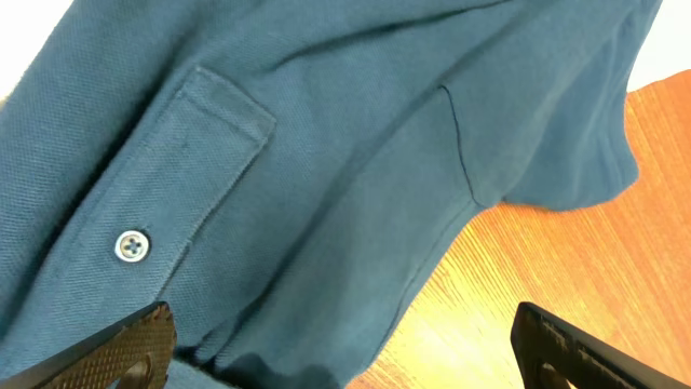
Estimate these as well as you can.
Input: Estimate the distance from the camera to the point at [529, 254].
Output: ~0.250 m
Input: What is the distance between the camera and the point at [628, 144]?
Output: ~0.271 m
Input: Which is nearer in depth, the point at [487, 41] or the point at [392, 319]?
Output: the point at [487, 41]
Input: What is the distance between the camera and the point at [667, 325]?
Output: ~0.318 m
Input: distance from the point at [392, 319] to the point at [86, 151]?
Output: ~0.165 m
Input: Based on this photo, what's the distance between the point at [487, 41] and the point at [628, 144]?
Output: ~0.189 m
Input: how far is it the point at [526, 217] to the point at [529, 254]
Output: ~0.028 m
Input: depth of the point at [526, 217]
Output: ~0.245 m
